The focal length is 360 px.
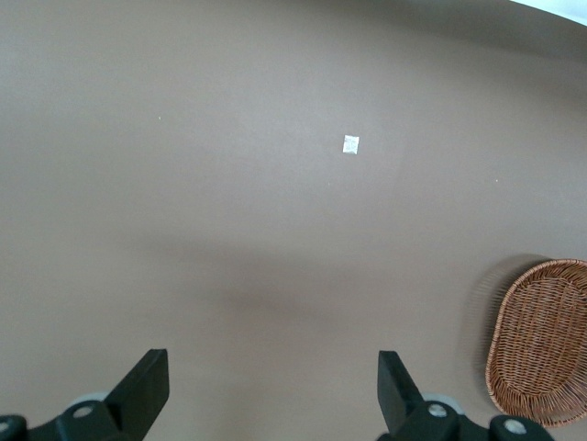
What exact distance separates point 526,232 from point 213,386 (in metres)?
0.615

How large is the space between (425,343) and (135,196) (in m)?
0.565

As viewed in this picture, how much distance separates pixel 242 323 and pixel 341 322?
174mm

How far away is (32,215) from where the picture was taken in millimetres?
586

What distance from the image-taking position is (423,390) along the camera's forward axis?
25.94 inches

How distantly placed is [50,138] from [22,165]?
0.066m

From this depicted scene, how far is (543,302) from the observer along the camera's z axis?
0.634 m

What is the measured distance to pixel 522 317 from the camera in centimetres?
63.5

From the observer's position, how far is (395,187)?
0.599m

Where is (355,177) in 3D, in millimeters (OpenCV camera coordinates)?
(99, -79, 595)

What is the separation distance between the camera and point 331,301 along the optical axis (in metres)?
0.623

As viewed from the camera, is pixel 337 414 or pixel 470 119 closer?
pixel 470 119

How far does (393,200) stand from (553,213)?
28.4 centimetres

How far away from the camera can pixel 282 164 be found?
588 millimetres

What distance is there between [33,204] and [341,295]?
0.539 meters

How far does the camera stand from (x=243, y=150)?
0.583m

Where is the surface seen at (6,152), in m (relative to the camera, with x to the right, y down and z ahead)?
(-0.460, -0.116, 0.563)

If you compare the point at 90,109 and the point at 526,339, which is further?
the point at 526,339

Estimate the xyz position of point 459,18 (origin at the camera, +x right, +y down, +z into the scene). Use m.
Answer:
(0.262, -0.331, 0.567)

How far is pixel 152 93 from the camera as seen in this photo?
566mm
